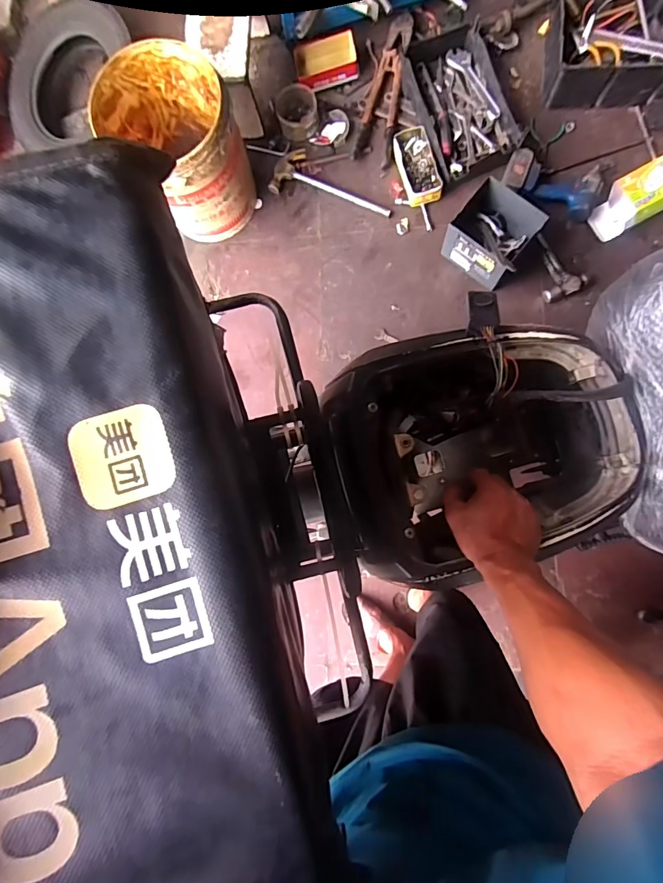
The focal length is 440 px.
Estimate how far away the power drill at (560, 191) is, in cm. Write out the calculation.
Opposite edges: (505, 167), (600, 202)
Real size ≈ 26.6 cm
Apparent size = sqrt((600 - 505)^2 + (202 - 167)^2) = 101 px
Depth = focal length * real size / apparent size = 440 * 26.6 / 101 = 115.9 cm
